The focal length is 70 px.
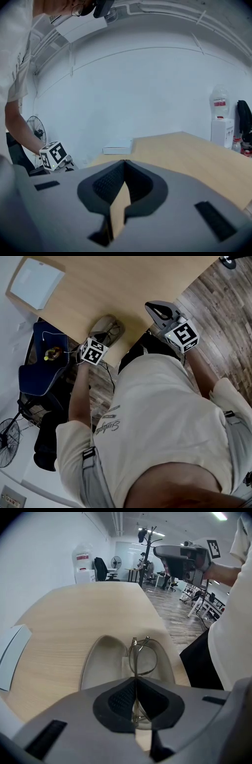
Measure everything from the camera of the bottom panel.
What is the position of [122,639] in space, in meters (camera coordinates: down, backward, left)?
(0.005, -0.209, 0.009)

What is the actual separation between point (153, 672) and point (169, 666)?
4.5 cm

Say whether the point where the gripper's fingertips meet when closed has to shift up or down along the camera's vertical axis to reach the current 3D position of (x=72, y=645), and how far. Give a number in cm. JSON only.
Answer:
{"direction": "up", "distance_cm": 3.3}

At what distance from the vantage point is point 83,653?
0.573 feet

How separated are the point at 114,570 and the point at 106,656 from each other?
118.90 inches

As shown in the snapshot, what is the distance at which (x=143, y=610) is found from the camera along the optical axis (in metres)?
0.314

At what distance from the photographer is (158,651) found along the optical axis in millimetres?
188

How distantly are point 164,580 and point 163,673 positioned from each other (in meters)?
4.499

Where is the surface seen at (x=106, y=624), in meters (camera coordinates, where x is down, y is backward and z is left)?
(-0.045, -0.244, 0.067)

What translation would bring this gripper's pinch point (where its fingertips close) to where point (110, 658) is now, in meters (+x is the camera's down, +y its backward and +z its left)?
(-0.006, -0.063, 0.059)

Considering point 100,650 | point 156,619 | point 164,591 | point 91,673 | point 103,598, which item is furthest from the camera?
point 164,591

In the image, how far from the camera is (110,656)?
173 mm

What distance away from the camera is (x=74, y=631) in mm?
218

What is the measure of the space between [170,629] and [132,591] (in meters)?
1.157

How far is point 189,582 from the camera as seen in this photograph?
0.142 meters

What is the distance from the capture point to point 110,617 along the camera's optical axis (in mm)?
269

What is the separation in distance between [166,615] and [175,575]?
166.2cm

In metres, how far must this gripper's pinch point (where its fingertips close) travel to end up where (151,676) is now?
0.069

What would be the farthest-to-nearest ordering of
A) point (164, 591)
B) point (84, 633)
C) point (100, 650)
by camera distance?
point (164, 591)
point (84, 633)
point (100, 650)

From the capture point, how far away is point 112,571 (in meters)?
2.046

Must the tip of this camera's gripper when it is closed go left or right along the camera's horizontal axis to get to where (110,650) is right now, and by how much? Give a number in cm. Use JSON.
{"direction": "left", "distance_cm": 5.8}

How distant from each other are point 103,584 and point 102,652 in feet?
2.077

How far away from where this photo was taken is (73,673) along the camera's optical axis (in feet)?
0.472

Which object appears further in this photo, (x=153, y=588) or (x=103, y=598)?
(x=153, y=588)

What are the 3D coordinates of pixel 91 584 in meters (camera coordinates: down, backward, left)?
(-0.474, -0.555, 0.316)

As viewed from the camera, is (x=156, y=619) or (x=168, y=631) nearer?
(x=156, y=619)

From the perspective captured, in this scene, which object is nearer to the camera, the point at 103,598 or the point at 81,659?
the point at 81,659
